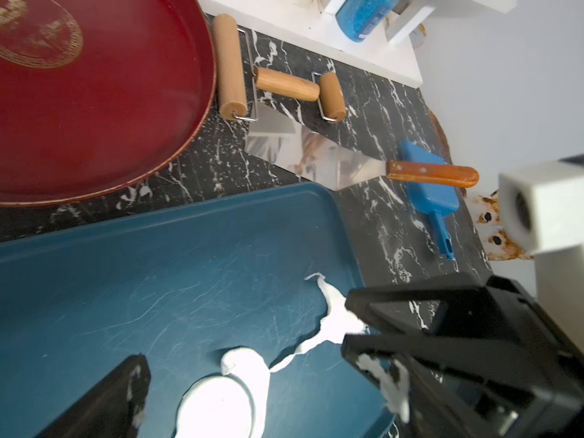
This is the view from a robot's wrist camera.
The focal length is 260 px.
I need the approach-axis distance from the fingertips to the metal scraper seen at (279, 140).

Roughly 10.1 inches.

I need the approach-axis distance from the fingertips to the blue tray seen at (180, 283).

Roughly 4.3 inches.

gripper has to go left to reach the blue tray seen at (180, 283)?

yes

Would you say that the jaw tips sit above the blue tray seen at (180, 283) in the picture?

No.

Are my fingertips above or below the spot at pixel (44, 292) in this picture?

Below.

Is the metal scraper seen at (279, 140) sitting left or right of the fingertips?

Right.

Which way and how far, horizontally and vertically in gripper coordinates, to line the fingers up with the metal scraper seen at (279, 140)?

0.4 inches right, 1.3 inches up.

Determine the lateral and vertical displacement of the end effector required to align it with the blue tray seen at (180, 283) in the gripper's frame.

3.0 inches left, 2.0 inches down.

